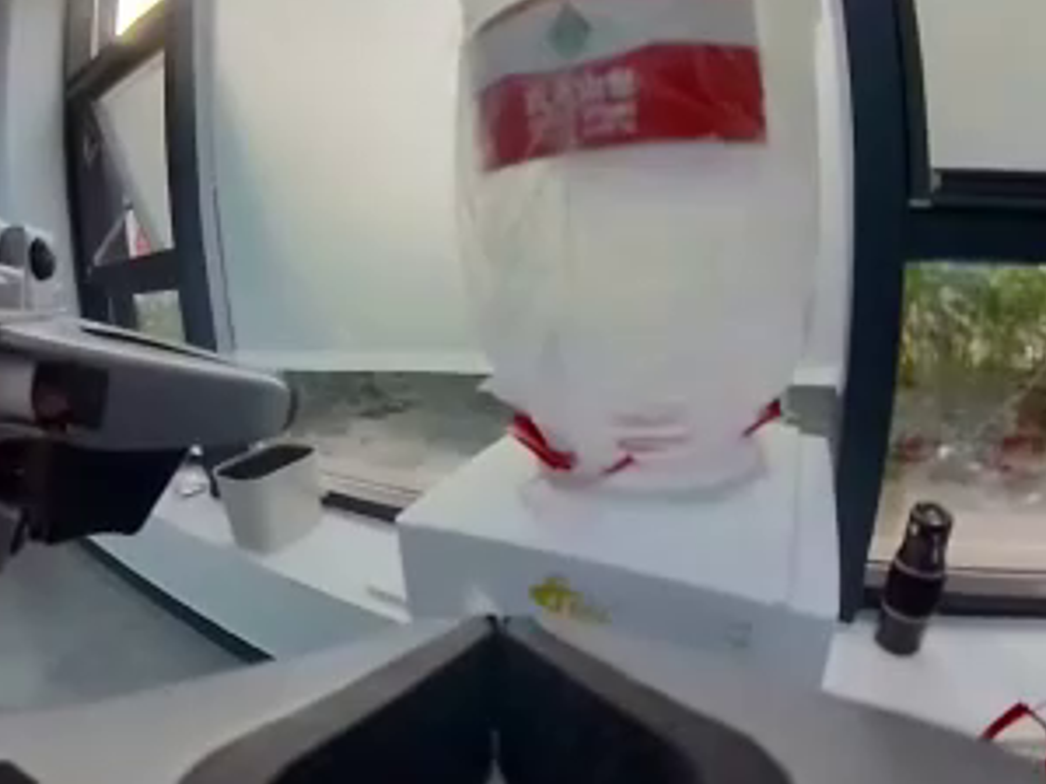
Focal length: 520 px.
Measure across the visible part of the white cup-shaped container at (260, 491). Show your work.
Physical span ≈ 22.2 cm
Edges: (228, 514), (316, 479)
Span in pixels = sqrt((316 - 228)^2 + (514 - 479)^2) = 95 px
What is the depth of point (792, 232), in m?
0.28
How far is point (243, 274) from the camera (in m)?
1.44
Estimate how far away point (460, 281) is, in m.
1.11
